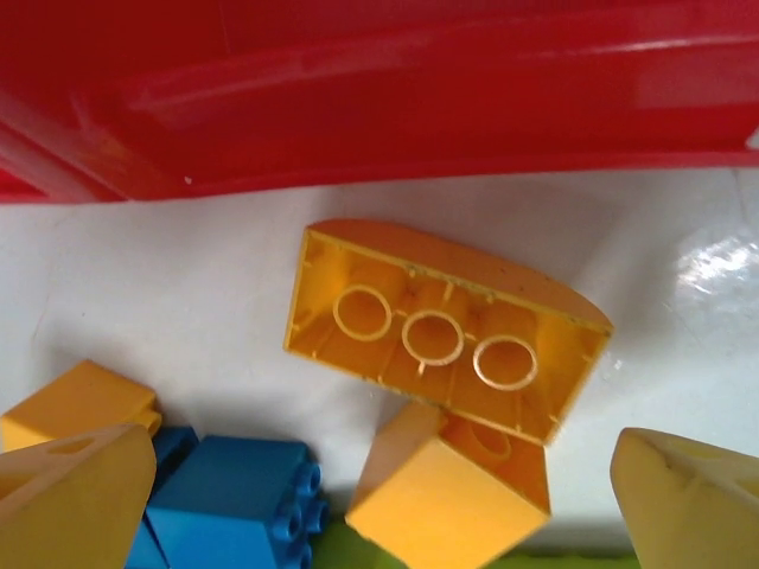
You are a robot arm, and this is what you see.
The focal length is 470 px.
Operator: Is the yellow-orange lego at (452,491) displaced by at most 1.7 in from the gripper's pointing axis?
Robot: yes
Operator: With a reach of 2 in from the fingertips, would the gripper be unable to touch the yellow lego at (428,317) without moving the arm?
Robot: no
